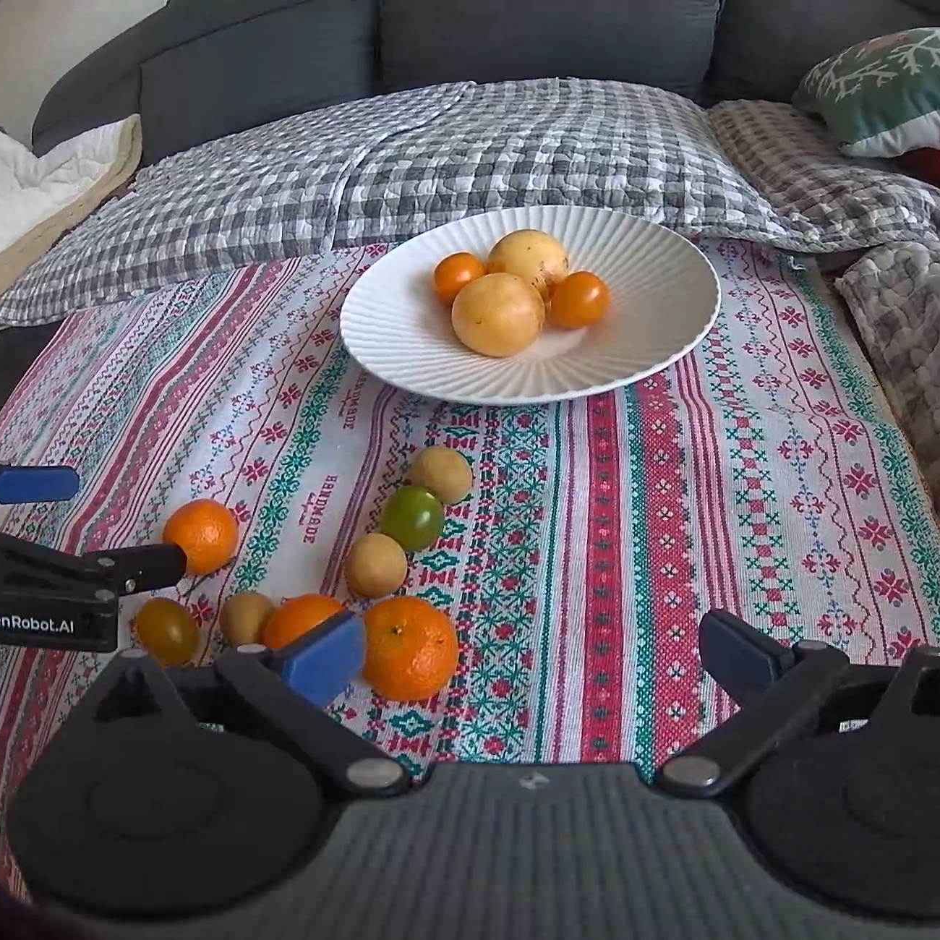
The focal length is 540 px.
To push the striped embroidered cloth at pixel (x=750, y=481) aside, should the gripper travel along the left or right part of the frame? Right.
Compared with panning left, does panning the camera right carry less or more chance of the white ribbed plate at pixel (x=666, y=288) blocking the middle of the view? More.
